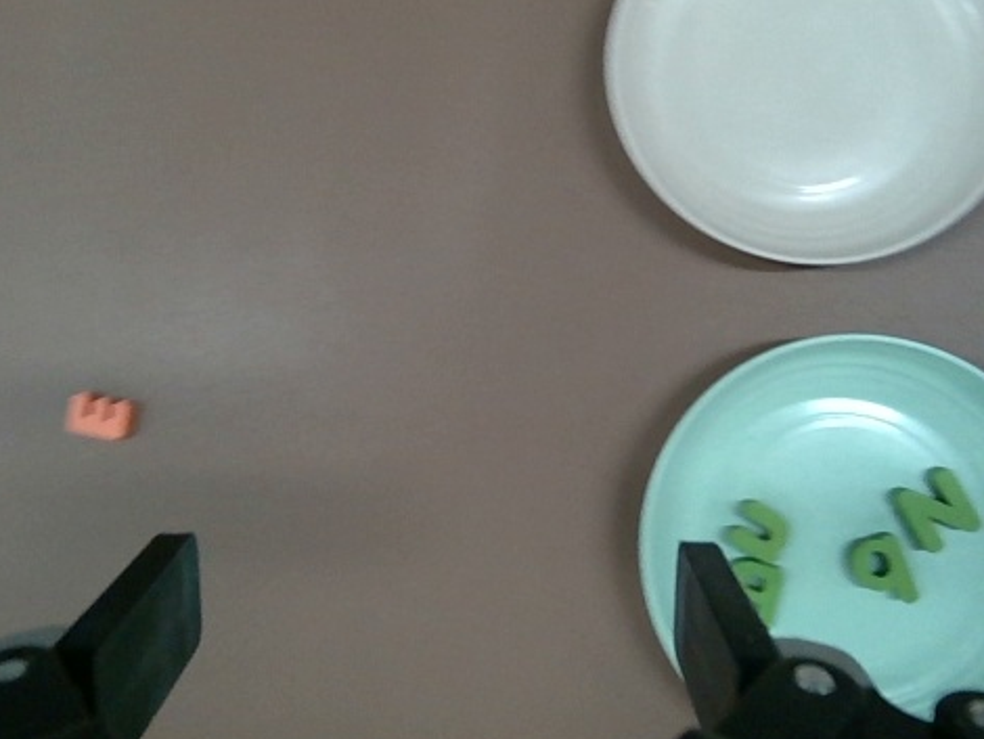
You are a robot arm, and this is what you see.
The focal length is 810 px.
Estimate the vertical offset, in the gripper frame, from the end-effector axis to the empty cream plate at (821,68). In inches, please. 6 in up
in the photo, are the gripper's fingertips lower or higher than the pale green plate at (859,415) lower
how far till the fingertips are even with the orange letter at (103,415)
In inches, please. 10 in
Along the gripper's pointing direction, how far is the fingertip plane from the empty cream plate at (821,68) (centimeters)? 26 cm
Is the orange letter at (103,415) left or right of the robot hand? left
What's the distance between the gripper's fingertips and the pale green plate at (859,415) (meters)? 0.29 m
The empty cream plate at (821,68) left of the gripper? no
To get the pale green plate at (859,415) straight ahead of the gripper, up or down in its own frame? down
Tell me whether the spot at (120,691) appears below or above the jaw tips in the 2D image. below
